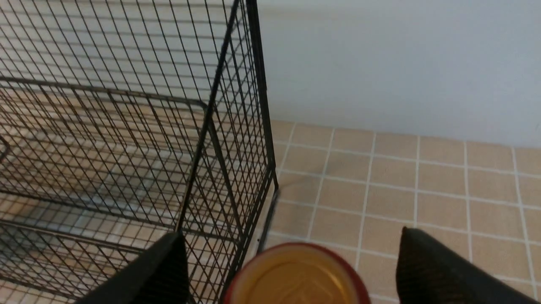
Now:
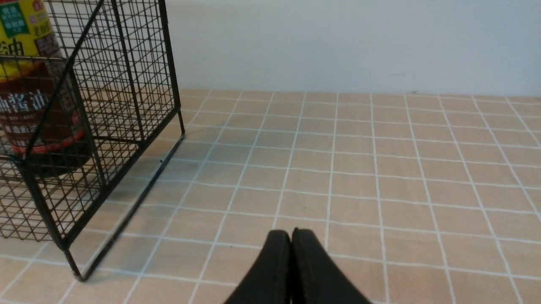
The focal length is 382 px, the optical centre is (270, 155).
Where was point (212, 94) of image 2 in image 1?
[305, 112]
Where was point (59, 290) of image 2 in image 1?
out of view
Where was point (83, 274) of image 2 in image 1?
out of view
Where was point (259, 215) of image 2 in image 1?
out of view
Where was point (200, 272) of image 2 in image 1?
out of view
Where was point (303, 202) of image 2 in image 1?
out of view
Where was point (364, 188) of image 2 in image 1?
out of view
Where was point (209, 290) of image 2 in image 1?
out of view
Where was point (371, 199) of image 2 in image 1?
out of view
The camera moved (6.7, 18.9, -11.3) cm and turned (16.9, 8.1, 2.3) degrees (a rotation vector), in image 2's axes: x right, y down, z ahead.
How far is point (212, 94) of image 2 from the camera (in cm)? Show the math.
Same point in image 1: (305, 112)
Lens distortion: small
Without the rotation = (305, 112) rotated by (-16.9, -8.1, -2.3) degrees = (251, 225)
Shift in y = 225 - 94 = 131 px
Pixels from centre = 225 - 155 = 70 px
Depth = (focal length * move down - pixels from centre * move ahead) / shift = (382 * 18.9 - 70 * (-11.3)) / 131 = (7219.8 - (-791)) / 131 = 8010.8 / 131 = 61.2 cm
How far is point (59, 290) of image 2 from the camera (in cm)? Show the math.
Same point in image 1: out of view, so can't triangulate
Estimated depth: about 31.6 cm
